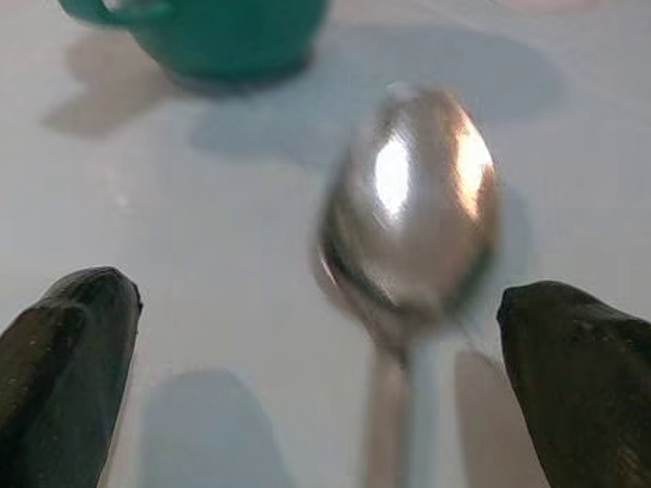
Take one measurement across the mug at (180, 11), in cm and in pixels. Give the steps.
Actual size ~ 9.0 cm
Edge pixels: (67, 11), (326, 11)
Apparent size = 326 - 67 = 259 px
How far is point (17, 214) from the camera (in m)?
0.152
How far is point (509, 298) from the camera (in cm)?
10.0
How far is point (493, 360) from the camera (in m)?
0.109
